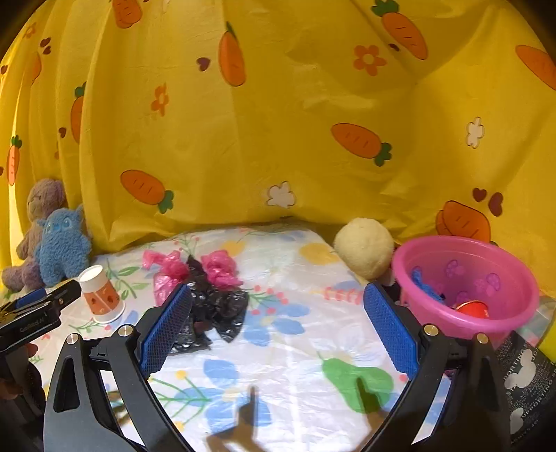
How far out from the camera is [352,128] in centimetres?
46.7

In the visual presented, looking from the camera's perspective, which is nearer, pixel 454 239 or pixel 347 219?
pixel 454 239

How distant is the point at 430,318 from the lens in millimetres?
169

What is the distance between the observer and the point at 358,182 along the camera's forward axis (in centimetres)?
52.9

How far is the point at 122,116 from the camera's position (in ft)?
1.27

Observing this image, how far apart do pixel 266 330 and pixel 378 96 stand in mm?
554

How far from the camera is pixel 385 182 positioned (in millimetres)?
524

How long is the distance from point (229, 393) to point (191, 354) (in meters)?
0.07

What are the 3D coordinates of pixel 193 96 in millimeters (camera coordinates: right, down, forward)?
(-165, -261, 345)

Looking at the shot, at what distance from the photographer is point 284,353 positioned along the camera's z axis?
218 millimetres

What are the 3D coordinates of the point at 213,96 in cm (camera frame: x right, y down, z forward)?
(-11.9, -24.8, 33.8)

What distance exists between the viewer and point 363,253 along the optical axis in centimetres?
41.4

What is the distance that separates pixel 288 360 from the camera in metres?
0.21

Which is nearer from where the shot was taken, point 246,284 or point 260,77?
point 246,284

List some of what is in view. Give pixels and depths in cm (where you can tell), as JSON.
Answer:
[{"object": "crumpled black plastic bag", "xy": [215, 305], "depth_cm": 25.7}, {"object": "pink plastic bowl", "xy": [466, 278]}, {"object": "tabletop", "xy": [305, 333], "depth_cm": 24.3}, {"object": "cream fluffy ball", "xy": [364, 247], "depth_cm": 41.5}]

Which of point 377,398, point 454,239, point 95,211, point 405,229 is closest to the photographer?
point 377,398

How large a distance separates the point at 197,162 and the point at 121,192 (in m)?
0.24

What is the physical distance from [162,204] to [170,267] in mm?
306
